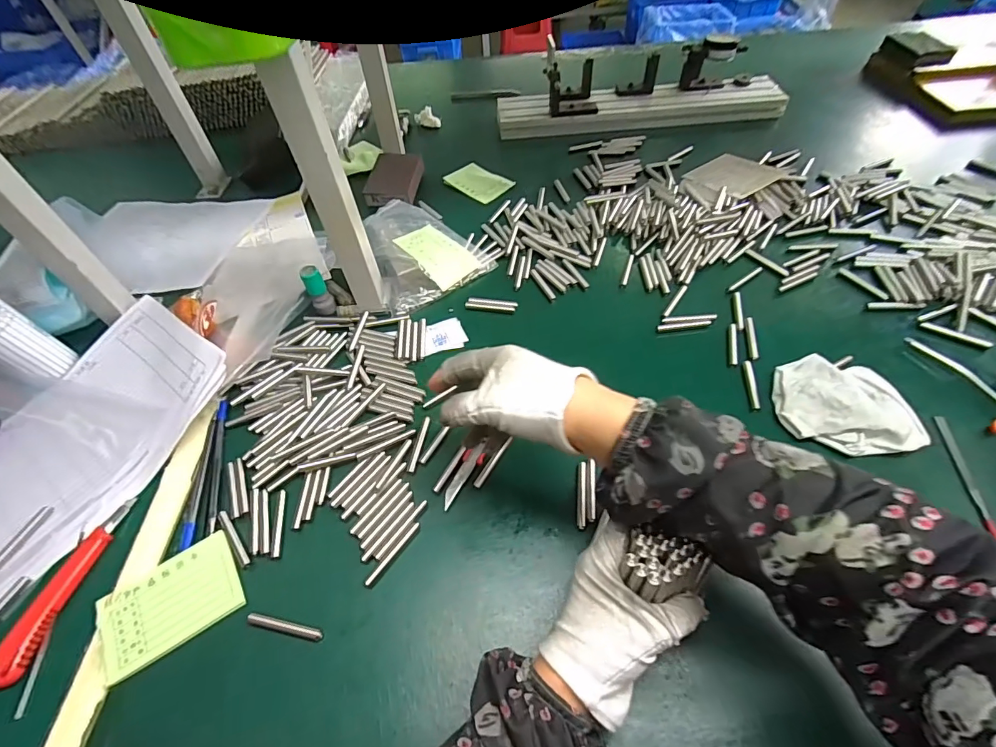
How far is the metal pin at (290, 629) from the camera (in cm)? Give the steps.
Edge pixels: (247, 617), (323, 637)
Physical size ≈ 5.8 cm
Size in pixels = sqrt((323 - 247)^2 + (637 - 617)^2) = 79 px
Focal length ≈ 450 px
Distance from the camera = focal length * physical size / size in pixels = 450 * 5.8 / 79 = 33.0 cm
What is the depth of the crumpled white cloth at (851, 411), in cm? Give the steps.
Edge pixels: (771, 394), (931, 438)
Physical size ≈ 14.8 cm
Size in pixels = sqrt((931 - 771)^2 + (438 - 394)^2) = 166 px
Distance from the camera = focal length * physical size / size in pixels = 450 * 14.8 / 166 = 40.1 cm
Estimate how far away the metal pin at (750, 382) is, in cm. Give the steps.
Edge pixels: (745, 360), (756, 410)
Physical size ≈ 5.0 cm
Size in pixels = sqrt((756 - 745)^2 + (410 - 360)^2) = 51 px
Distance from the camera = focal length * physical size / size in pixels = 450 * 5.0 / 51 = 44.1 cm
